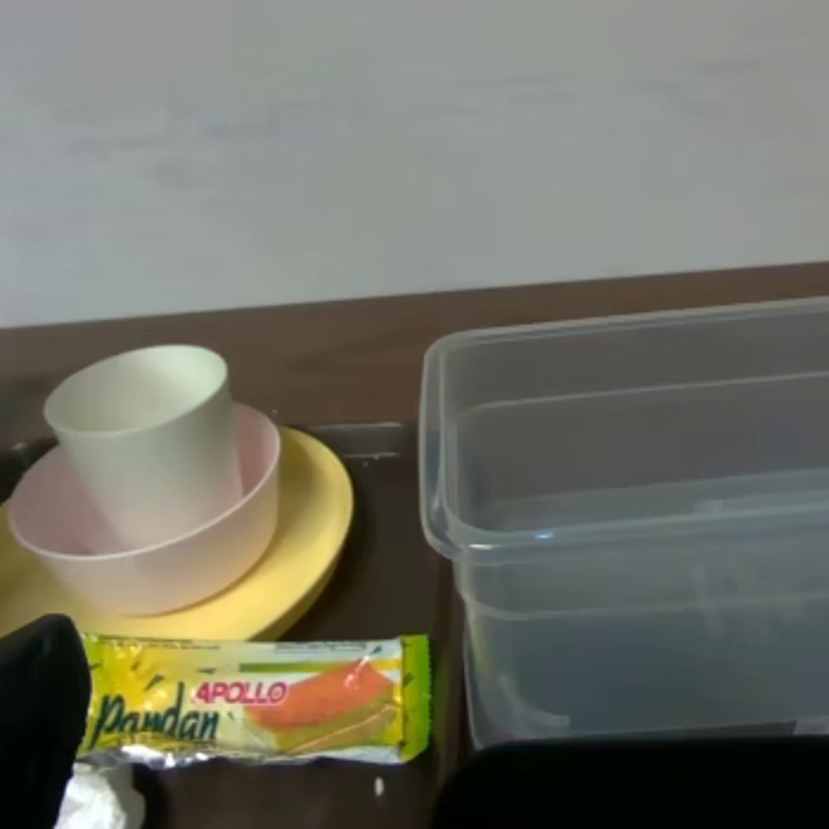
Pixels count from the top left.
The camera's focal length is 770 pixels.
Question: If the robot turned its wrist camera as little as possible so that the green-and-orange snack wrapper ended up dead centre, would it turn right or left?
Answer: Left

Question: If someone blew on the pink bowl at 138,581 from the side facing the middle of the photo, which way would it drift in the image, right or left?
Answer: Left

